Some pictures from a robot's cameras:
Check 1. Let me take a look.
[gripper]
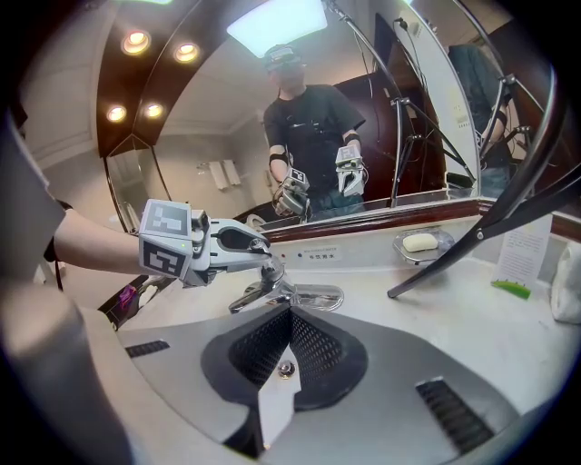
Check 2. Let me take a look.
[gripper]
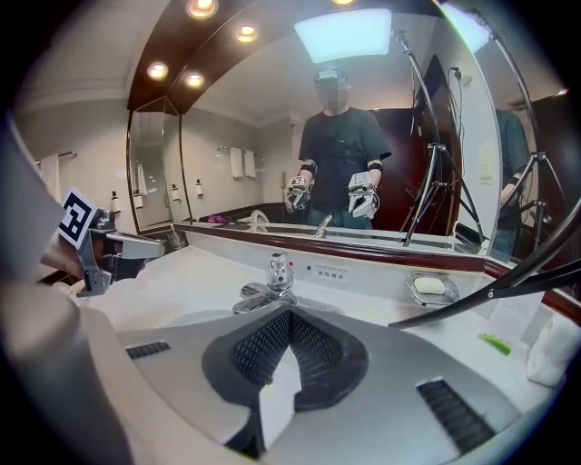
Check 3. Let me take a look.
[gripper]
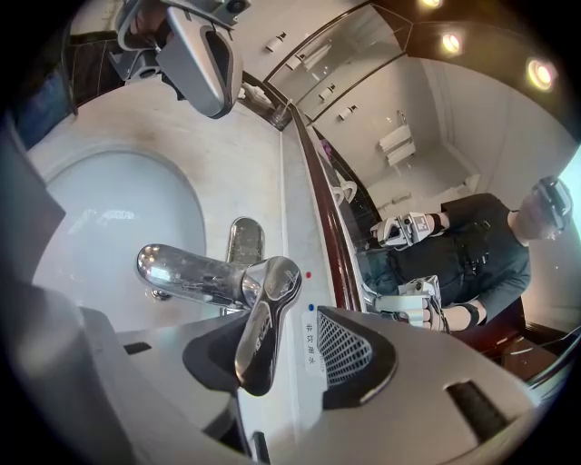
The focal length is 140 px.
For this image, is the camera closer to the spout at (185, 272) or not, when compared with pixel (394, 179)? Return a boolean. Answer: True
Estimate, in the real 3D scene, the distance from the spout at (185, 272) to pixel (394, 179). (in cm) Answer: 195.9 cm
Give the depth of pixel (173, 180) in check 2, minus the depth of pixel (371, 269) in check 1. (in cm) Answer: 72.2 cm
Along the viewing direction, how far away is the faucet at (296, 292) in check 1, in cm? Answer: 30.1 cm
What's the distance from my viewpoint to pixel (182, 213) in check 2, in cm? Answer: 112.2 cm
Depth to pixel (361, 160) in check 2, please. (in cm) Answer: 65.7 cm
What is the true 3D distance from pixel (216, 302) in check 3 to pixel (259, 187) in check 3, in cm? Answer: 27.7 cm
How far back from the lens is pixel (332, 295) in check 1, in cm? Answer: 26.2 cm
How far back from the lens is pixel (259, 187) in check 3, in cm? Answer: 32.1 cm
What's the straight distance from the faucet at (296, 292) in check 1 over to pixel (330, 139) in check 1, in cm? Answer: 76.5 cm
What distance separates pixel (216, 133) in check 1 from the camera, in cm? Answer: 150.2 cm
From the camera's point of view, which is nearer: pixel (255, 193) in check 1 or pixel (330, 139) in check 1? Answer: Pixel (330, 139) in check 1
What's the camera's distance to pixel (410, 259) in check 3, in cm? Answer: 49.8 cm
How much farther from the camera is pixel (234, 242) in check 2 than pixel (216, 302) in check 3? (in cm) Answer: 36.0 cm
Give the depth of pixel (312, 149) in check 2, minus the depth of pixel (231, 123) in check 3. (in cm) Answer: 39.6 cm
